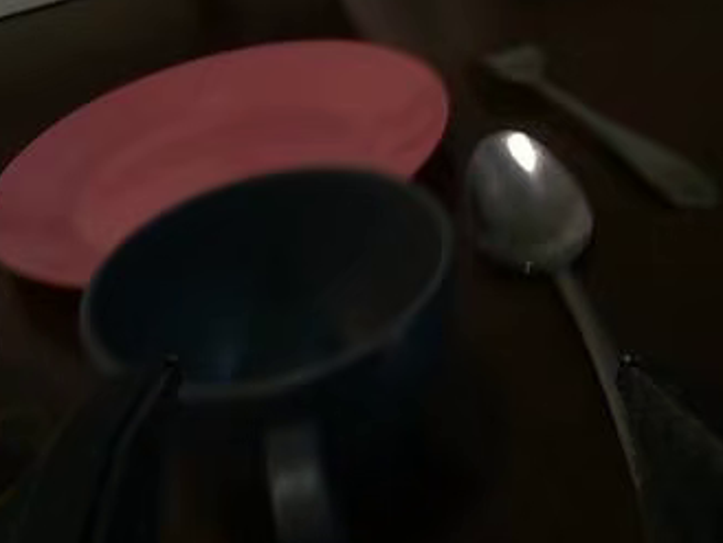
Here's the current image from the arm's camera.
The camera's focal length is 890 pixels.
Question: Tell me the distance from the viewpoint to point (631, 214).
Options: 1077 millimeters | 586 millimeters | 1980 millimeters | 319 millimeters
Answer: 319 millimeters

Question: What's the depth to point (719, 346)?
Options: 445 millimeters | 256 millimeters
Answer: 256 millimeters

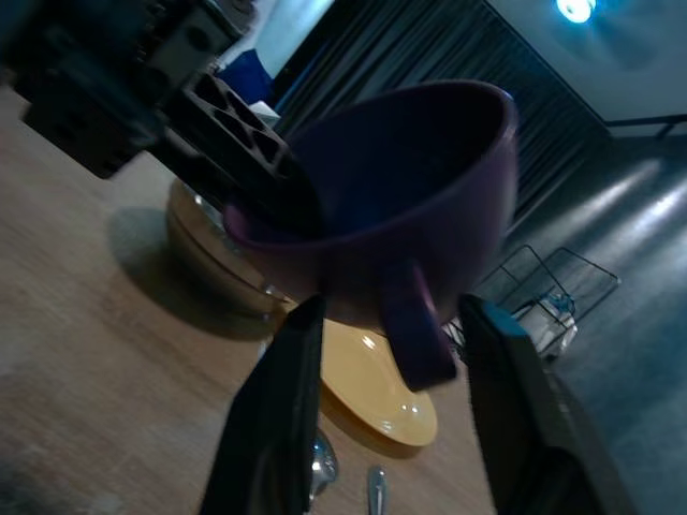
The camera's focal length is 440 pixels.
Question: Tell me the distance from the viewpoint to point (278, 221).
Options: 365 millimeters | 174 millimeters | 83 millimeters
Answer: 174 millimeters

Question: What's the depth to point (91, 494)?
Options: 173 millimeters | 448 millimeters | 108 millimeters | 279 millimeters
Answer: 173 millimeters

